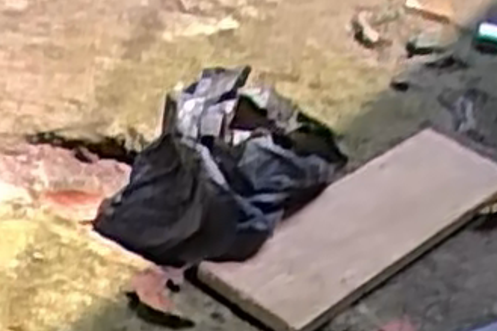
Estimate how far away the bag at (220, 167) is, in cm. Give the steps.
Opposite edges: (283, 96), (156, 264)
Physical span ~ 19.8 cm
Span in the image = sqrt((283 - 156)**2 + (264 - 96)**2) = 211 px
Focal length ~ 1070 px
Distance from the camera = focal length * physical span / span in the image = 1070 * 19.8 / 211 = 100.4 cm
